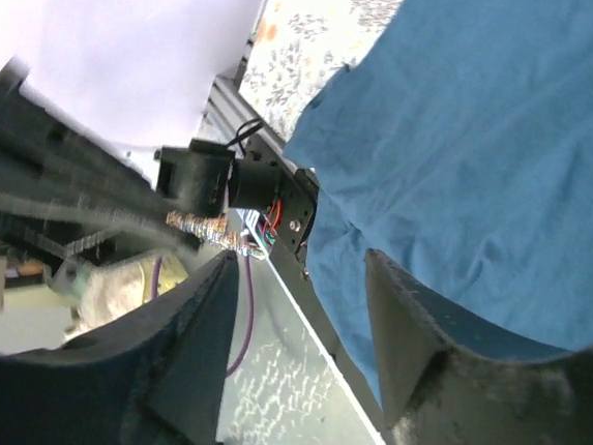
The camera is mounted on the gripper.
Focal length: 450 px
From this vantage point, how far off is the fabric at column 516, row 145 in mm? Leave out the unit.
307

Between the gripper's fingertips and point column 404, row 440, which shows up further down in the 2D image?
point column 404, row 440

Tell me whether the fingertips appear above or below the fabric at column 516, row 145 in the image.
below

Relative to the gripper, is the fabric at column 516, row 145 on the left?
no

